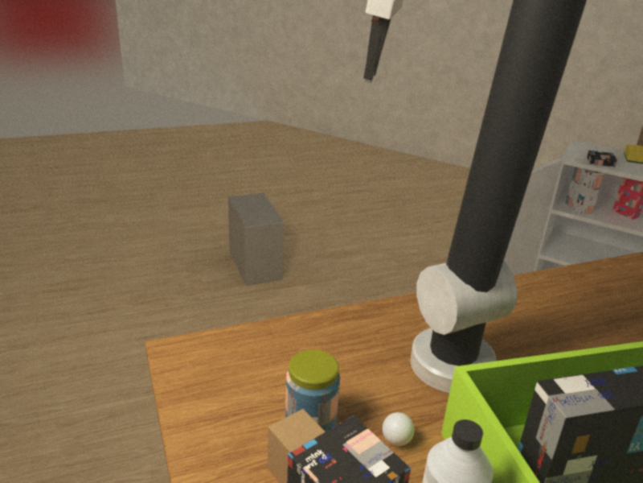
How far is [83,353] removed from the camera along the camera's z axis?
2362 mm

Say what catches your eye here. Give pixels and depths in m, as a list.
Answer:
- ball (398, 429): 0.793 m
- jar (313, 386): 0.762 m

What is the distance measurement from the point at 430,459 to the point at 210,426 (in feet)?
1.081

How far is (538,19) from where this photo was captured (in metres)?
0.641

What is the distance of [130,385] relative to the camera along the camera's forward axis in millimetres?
2220

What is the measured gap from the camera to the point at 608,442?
25.68 inches

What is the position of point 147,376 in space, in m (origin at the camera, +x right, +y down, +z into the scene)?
(-0.655, 0.507, 2.269)

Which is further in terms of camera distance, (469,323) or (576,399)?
(469,323)

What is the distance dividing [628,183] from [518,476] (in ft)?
6.183

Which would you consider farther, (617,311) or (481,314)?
(617,311)

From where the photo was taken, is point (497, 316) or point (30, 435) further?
point (30, 435)

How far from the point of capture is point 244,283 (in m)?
2.839

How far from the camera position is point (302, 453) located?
523mm

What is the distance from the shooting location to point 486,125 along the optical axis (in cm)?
73.3

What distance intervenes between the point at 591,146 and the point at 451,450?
6.675 ft

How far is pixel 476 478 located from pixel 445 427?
0.211 metres

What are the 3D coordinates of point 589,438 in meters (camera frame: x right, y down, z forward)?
(0.285, 0.209, 0.640)

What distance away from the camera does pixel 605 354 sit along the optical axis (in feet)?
2.708
